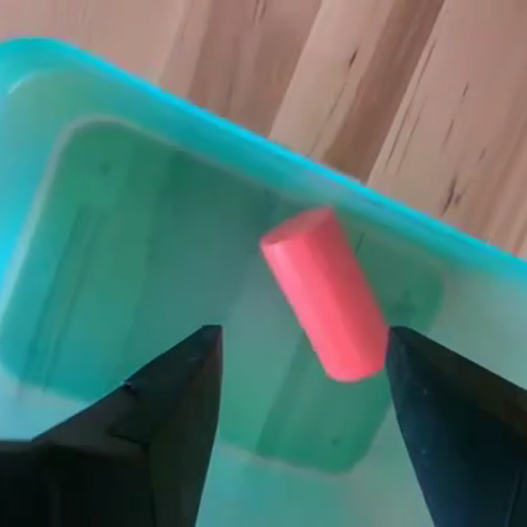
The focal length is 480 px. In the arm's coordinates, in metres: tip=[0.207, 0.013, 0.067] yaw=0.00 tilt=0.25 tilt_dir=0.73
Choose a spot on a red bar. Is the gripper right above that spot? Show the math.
Red bar: at (327, 293)
Going straight down, the gripper lands at: (256, 276)
Error right in the picture ≈ 0.021 m
Error up in the picture ≈ -0.001 m
Picture right, in the arm's axes = (cos(yaw), sin(yaw)) = (cos(0.00), sin(0.00)) = (1.000, 0.000)
Picture up, in the arm's axes = (-sin(yaw), cos(yaw)) = (0.000, 1.000)
Move = error right × picture right + error up × picture up = 0.021 × (1.000, 0.000) + (-0.001) × (0.000, 1.000) = (0.021, -0.001) m
New position = tip + move = (0.207, 0.013) + (0.021, -0.001) = (0.228, 0.012) m
Length of the move = √(0.021² + (-0.001)²) = 0.021 m
Lined up (within 0.02 m)? 0.021 ≥ 0.02, so no
